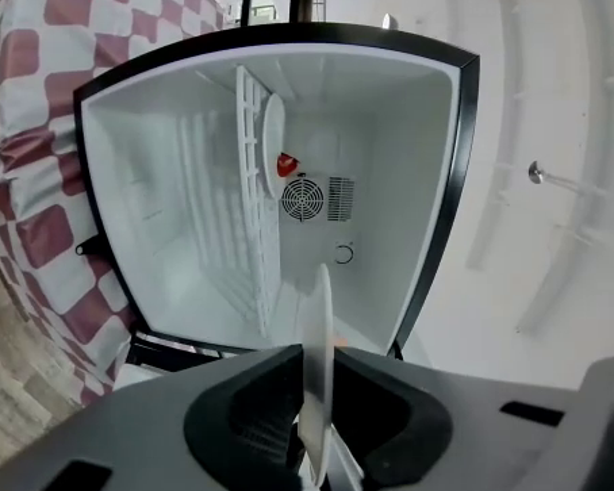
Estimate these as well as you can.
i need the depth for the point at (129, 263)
26.5 centimetres
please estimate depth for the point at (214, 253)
47.1 centimetres
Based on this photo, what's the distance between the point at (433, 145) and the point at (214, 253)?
47.5 centimetres
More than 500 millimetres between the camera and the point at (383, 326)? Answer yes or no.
No
